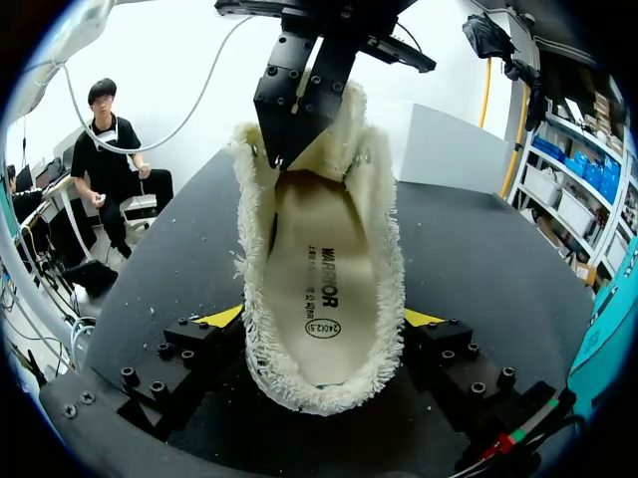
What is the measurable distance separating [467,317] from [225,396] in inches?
6.76

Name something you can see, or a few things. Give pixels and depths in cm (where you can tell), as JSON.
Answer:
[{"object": "fleecy tongue", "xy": [344, 119]}, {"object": "insole", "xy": [319, 289], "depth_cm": 11.7}]

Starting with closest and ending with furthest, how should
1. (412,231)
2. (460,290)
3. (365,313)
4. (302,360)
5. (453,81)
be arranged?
(302,360) → (365,313) → (460,290) → (412,231) → (453,81)

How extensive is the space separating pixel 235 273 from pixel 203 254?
4.3 cm

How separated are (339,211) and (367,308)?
8.1 cm

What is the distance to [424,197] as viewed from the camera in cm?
29.4

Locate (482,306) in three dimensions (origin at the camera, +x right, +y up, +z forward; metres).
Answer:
(0.139, -0.060, 0.133)

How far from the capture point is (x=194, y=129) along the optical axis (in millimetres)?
1189

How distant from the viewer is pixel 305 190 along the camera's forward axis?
0.164 metres

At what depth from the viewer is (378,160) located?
106 millimetres

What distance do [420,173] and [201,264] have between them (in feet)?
1.166

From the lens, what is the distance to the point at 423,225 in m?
0.228

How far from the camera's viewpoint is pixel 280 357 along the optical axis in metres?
0.069

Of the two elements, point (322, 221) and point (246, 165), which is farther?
point (322, 221)

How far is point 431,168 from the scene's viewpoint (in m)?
0.329

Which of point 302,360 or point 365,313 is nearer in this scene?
point 302,360

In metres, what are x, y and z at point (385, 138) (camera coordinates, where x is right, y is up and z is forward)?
(0.036, 0.055, 0.105)

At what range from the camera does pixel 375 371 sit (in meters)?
0.062
